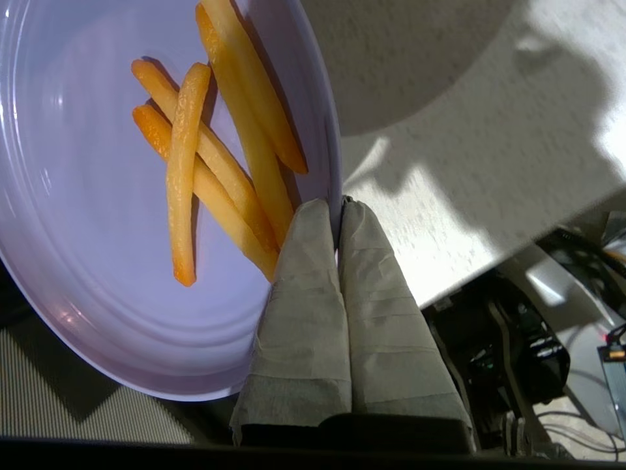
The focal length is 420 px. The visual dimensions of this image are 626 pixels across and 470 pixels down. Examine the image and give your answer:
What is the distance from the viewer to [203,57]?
164mm

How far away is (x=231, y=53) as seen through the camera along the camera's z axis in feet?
0.477

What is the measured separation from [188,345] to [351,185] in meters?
0.151

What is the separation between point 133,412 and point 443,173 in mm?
448

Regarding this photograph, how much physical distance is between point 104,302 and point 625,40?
0.271 meters

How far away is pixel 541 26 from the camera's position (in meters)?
0.210

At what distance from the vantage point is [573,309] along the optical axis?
0.894m

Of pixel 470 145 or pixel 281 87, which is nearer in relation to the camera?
pixel 281 87

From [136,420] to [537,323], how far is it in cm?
82.2

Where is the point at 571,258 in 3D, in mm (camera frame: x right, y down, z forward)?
(537, 50, 895)

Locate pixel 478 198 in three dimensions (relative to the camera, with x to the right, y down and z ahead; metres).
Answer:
(0.096, -0.021, 0.249)

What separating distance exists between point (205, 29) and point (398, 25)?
5.14 inches

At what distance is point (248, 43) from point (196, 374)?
0.425ft

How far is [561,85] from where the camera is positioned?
215 millimetres

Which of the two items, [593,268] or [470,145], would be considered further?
[593,268]

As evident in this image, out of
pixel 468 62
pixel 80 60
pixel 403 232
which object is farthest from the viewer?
pixel 403 232

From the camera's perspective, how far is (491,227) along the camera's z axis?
0.252 m

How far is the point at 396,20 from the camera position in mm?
235

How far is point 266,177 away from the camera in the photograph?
0.149m

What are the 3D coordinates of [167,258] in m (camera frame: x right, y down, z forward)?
(-0.066, 0.011, 0.187)

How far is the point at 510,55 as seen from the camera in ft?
0.720

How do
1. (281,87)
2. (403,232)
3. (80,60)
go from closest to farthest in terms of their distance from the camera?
(281,87), (80,60), (403,232)

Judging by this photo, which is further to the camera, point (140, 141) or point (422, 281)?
point (422, 281)
